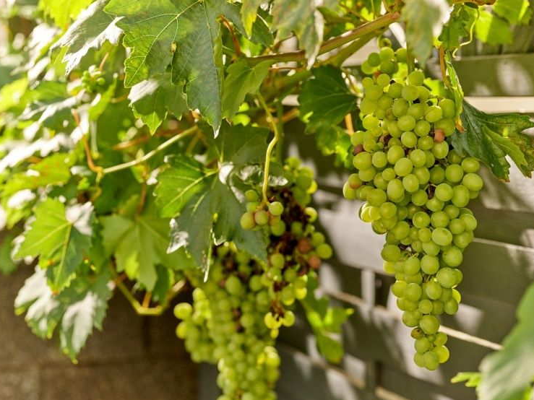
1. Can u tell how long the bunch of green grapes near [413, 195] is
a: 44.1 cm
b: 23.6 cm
b
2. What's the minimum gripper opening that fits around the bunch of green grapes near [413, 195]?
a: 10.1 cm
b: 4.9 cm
a
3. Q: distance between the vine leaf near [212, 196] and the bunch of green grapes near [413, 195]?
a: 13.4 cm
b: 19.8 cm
b
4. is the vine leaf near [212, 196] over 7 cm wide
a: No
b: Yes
b
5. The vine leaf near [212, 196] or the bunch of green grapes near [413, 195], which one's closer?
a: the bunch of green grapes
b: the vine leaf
a
